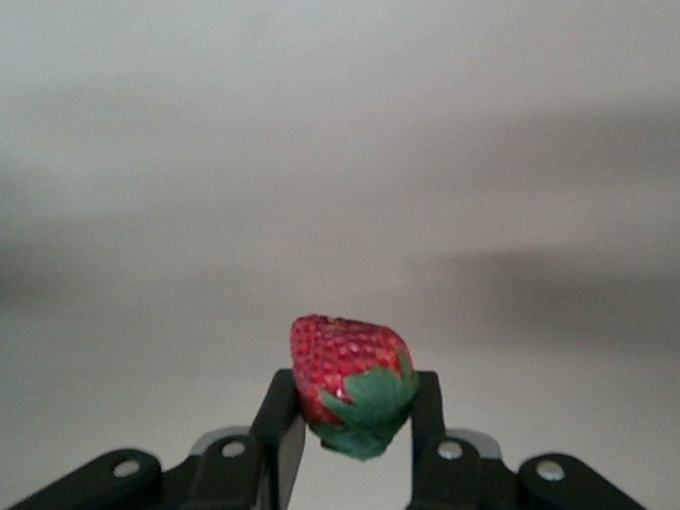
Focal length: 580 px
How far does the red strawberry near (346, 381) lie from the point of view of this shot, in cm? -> 14 cm
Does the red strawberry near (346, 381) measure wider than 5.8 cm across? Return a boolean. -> false
